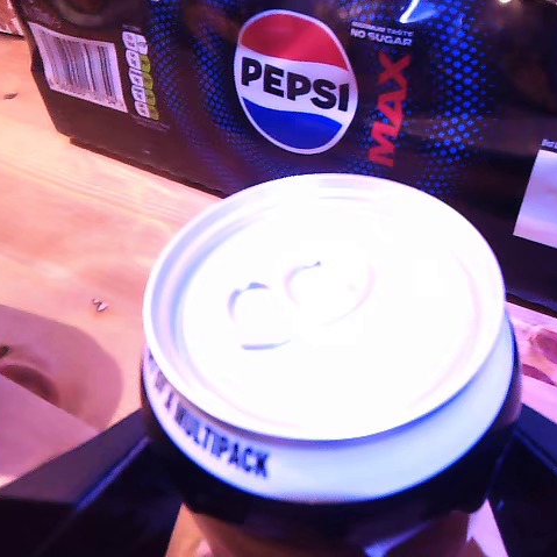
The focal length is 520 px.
gripper opening for the top can at (325, 307): 5.3 cm
distance the top can at (325, 307) to the logo-facing can at (333, 373): 1.2 cm
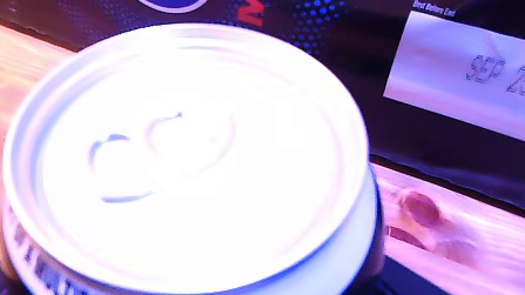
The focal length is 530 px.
distance the top can at (188, 158) to the logo-facing can at (192, 215): 1.0 cm
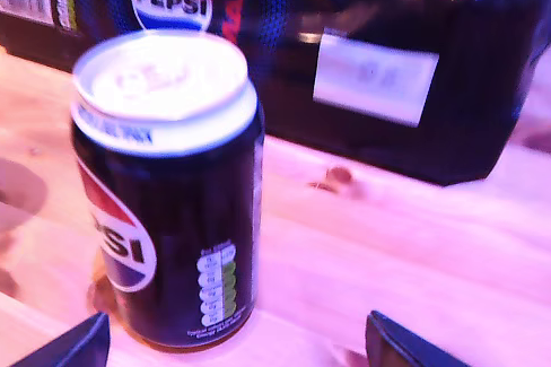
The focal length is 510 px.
distance the logo-facing can at (168, 130) to the top can at (160, 93): 1.4 cm
